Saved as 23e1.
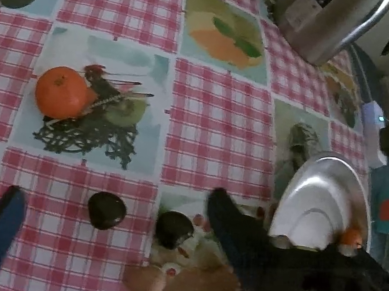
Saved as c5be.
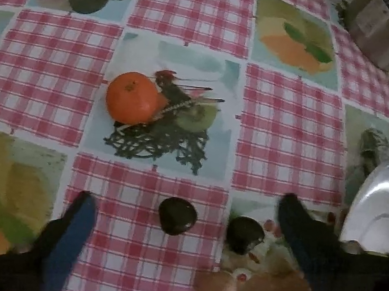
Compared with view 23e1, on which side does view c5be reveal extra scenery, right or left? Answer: left
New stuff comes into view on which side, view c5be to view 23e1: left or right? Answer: right
